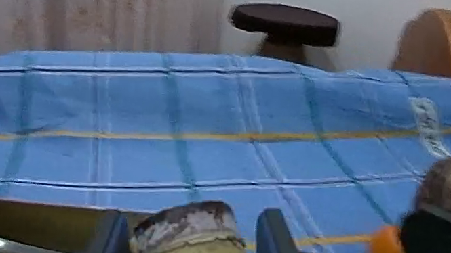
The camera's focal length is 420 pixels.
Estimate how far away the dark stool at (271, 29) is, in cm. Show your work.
Physical size ≈ 57.2 cm
Edges: (230, 20), (334, 43)
Size in the image = sqrt((334 - 230)^2 + (43 - 20)^2) = 107 px
Depth = focal length * physical size / size in the image = 420 * 57.2 / 107 = 224.5 cm
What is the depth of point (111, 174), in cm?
35.5
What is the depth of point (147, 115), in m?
0.426
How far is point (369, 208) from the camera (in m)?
0.329
